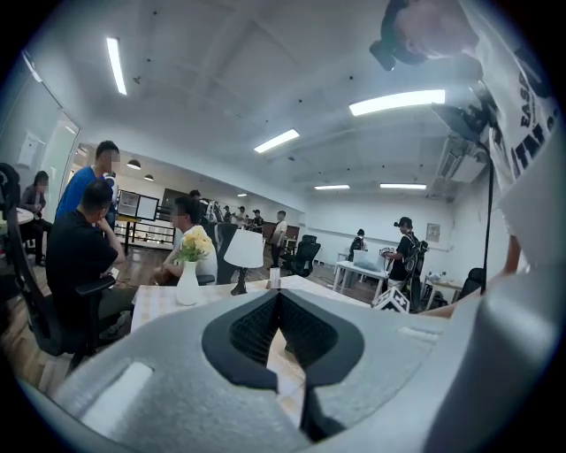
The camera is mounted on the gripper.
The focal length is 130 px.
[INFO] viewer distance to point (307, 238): 252.6cm
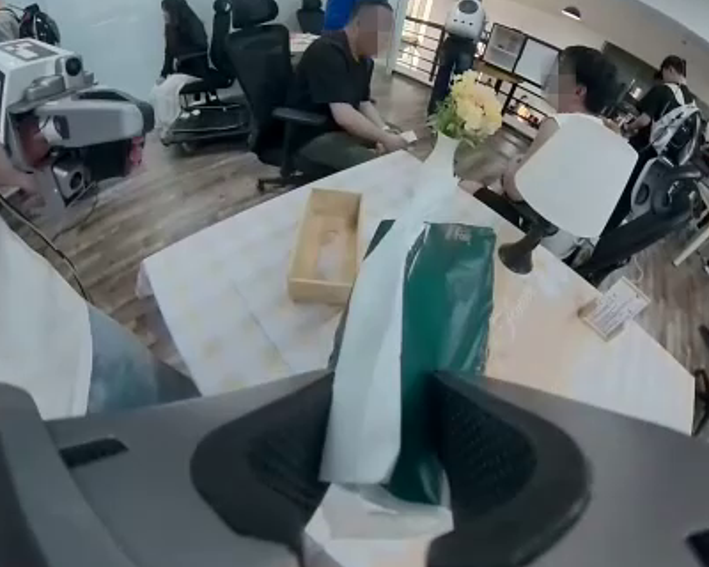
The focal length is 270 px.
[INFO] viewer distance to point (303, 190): 66.3cm
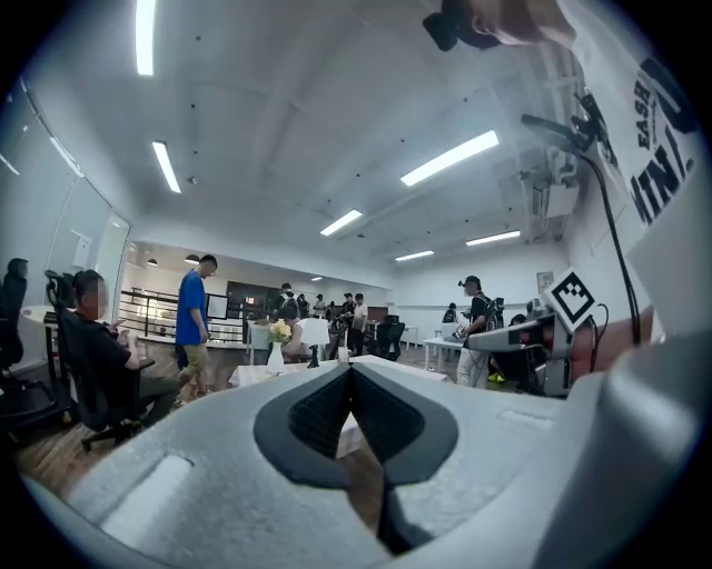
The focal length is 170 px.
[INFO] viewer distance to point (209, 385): 163.6cm
